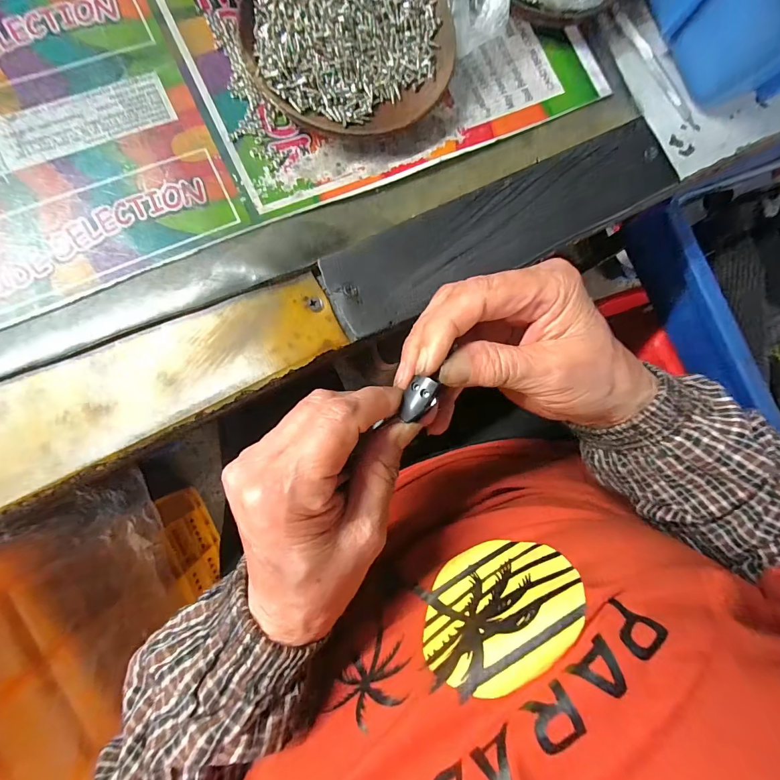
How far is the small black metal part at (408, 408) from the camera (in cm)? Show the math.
Endpoints: (372, 429), (437, 374)
Physical size ≈ 3.9 cm
Size in the image = √((437 − 372)² + (429 − 374)²) = 85 px
Focal length ≈ 380 px
Depth = focal length × physical size / size in the image = 380 × 3.9 / 85 = 17.4 cm
